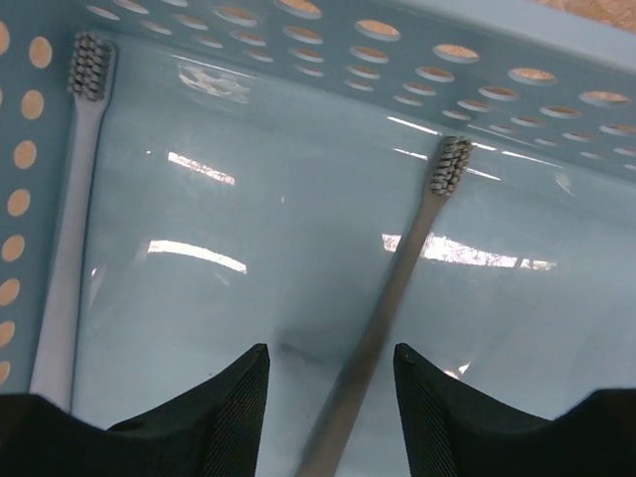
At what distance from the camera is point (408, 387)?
0.11 m

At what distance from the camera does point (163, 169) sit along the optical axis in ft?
0.50

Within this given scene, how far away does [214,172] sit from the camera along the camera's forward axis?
15.2cm

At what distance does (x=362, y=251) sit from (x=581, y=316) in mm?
87

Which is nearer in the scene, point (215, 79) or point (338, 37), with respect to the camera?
point (338, 37)

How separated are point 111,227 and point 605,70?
151 millimetres

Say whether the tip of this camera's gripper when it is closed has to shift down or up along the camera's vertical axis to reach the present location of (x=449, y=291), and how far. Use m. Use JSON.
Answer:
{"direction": "up", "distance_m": 0.018}

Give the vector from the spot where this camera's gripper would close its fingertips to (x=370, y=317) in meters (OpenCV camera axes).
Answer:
(0.015, -0.008, 0.014)

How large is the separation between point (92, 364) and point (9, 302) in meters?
0.04

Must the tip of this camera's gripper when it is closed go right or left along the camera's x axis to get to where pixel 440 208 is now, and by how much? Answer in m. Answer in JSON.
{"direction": "right", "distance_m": 0.038}

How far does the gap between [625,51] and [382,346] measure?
0.12m

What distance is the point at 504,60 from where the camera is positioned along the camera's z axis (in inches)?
2.99

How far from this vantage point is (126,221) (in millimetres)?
156

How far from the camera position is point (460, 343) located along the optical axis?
6.33 inches

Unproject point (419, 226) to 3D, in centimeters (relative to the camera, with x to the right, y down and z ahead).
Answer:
(3.6, -0.4, 15.1)

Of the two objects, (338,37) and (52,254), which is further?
(52,254)

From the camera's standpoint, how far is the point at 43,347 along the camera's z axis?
0.16 meters

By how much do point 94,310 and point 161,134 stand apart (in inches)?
2.76

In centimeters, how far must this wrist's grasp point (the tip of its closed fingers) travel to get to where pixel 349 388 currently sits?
2.8

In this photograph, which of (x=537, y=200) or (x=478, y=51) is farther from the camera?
(x=537, y=200)

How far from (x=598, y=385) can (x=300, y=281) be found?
0.406ft

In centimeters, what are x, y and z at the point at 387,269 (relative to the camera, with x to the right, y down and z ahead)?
(2.5, 1.1, 15.6)

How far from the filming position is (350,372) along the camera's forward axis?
0.536 feet

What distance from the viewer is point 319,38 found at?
9.3 cm

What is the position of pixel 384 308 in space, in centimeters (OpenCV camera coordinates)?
(2.4, 2.6, 15.8)
